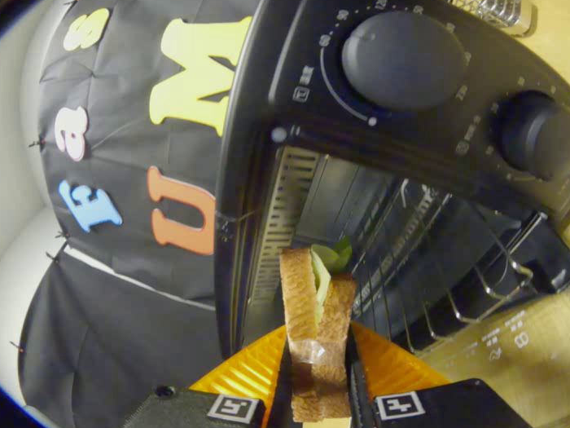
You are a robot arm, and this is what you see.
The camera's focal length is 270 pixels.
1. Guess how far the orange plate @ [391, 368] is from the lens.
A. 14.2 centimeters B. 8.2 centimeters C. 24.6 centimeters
B.
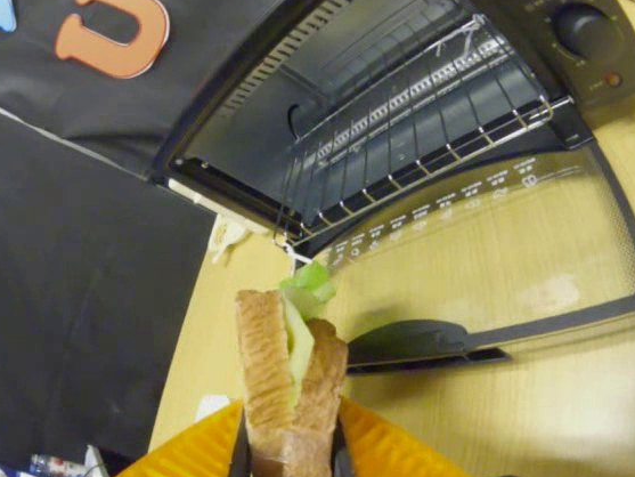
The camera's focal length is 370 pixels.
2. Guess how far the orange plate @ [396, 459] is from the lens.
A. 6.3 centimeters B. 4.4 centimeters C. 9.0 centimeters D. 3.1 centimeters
C.
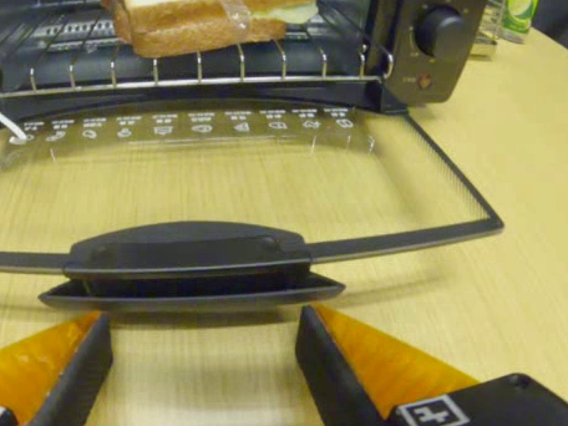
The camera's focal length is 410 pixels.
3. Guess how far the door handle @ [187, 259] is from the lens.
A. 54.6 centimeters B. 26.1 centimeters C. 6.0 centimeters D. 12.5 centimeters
D.
